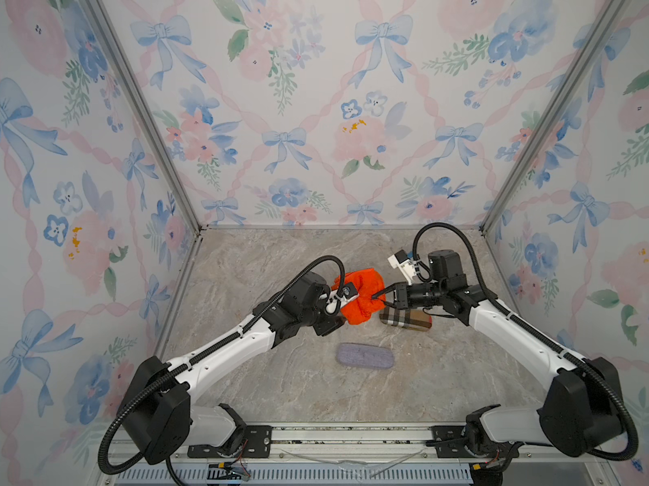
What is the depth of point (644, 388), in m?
0.65
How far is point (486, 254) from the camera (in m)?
1.16
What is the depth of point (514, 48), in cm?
78.8
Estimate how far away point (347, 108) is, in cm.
91.6
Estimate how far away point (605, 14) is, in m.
0.71
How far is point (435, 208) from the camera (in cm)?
120.8
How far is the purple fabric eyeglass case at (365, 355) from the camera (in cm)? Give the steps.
Real size ≈ 17.1 cm
Endpoints: (335, 352), (395, 358)
Size in pixels = √((395 - 335)² + (358 - 352)²) = 60 px
Focal length ≈ 300 px
Distance = focal length × real size / size in pixels = 300 × 17.1 / 60 = 85.5 cm
